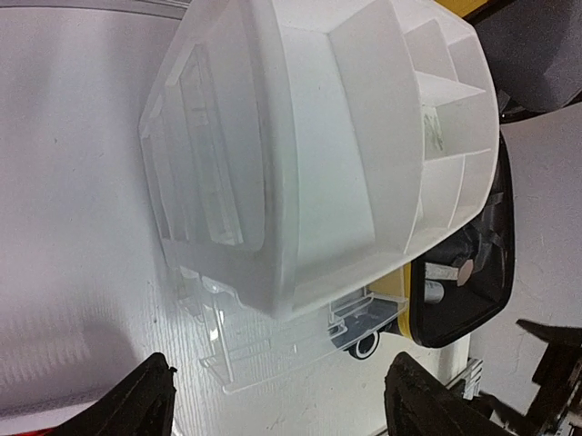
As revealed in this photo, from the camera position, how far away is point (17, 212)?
233 millimetres

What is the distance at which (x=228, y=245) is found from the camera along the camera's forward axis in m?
0.152

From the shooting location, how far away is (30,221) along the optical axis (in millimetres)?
240

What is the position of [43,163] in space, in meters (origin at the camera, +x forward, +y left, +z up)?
(0.249, 0.245, 0.050)

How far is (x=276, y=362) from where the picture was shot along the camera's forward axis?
1.255 feet

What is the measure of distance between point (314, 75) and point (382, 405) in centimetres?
58.0

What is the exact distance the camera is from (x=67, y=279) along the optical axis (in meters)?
0.259

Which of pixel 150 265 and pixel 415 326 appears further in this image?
pixel 415 326

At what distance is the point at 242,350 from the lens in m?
0.358

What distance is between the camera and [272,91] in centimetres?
9.4

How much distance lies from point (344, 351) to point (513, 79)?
0.512 metres

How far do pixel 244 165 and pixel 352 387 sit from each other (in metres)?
0.473

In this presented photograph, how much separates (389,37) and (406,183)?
8.6cm

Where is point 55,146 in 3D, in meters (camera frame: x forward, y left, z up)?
(0.257, 0.235, 0.069)

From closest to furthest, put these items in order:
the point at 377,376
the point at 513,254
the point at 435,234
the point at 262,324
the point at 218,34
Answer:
the point at 218,34
the point at 435,234
the point at 262,324
the point at 377,376
the point at 513,254

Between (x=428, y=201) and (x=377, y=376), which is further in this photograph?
(x=377, y=376)

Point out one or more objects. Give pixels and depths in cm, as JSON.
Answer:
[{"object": "suitcase", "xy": [455, 282], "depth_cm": 58.1}]

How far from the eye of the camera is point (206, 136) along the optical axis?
0.161m
